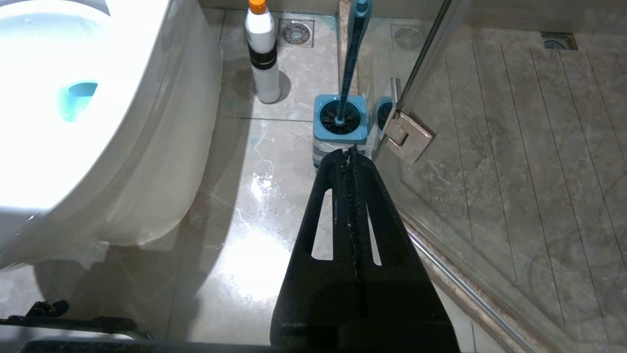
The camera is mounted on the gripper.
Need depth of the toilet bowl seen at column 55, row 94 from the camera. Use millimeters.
approximately 572 millimeters
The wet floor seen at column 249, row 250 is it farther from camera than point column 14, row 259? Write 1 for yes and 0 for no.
1
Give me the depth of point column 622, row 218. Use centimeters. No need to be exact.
approximately 47 centimeters
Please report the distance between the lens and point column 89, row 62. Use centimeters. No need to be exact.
approximately 56 centimeters
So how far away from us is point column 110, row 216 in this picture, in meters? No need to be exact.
approximately 0.42 meters
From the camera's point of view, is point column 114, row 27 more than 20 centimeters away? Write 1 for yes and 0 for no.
1
